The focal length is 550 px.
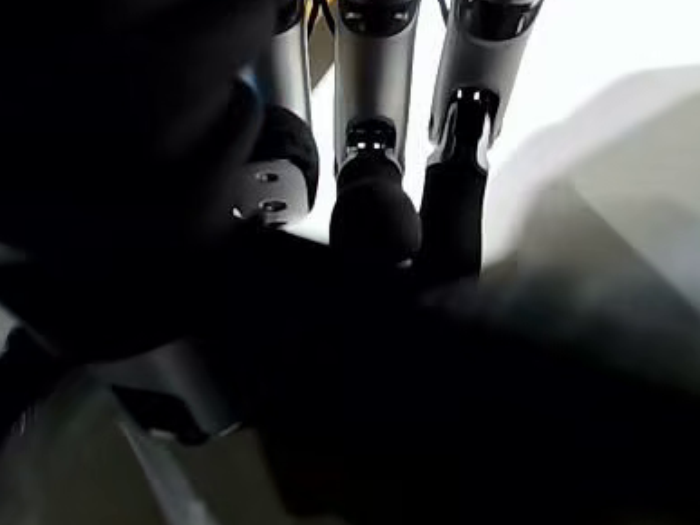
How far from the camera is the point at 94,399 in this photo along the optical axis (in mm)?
71

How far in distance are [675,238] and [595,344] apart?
0.04m

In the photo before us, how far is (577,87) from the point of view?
0.409 ft

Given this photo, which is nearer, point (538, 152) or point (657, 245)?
point (657, 245)

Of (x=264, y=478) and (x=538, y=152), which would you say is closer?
(x=264, y=478)

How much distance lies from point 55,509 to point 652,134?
0.12m

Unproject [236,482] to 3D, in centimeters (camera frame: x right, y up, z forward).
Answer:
(-2.1, -3.9, 9.8)

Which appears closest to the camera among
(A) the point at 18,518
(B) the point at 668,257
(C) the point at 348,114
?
(A) the point at 18,518

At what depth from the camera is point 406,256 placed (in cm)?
12.7

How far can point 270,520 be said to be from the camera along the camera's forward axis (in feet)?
0.33

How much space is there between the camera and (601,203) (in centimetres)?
10.5

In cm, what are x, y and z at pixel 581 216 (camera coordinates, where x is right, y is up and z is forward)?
(4.3, 0.9, 10.5)

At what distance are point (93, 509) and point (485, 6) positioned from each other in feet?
0.41

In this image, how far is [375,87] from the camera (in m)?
0.13

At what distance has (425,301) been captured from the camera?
0.11m

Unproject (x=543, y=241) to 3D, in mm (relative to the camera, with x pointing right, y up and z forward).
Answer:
(37, 4, 107)

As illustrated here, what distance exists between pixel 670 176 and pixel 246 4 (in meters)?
0.08

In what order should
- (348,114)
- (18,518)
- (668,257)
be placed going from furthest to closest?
(348,114) > (668,257) > (18,518)

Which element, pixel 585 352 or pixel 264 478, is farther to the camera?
pixel 264 478

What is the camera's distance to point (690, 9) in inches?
4.54

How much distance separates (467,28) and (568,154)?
0.135 feet

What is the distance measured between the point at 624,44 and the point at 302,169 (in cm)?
7.7

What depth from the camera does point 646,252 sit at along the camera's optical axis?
0.10m
